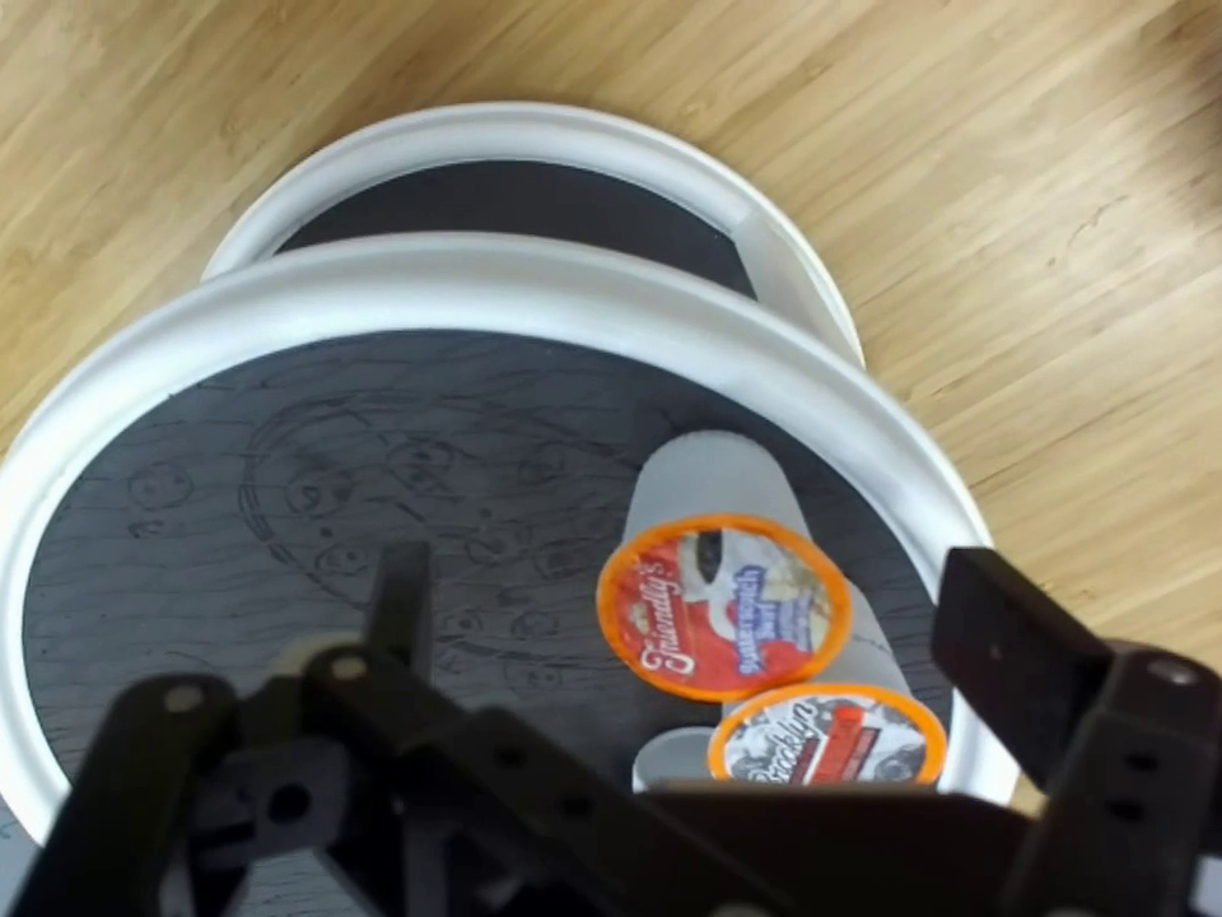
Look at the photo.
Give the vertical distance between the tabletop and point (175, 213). 0.0 centimetres
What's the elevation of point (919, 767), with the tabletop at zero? 22.2 centimetres
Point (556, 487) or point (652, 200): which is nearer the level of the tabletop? point (652, 200)
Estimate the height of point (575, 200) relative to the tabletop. 2.0 centimetres
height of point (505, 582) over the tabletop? 17.4 centimetres
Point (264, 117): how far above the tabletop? 0.0 centimetres
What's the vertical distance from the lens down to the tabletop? 36.6 centimetres
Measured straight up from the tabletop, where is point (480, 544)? 17.5 centimetres
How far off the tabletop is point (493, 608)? 17.4 centimetres
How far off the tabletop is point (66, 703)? 17.8 centimetres
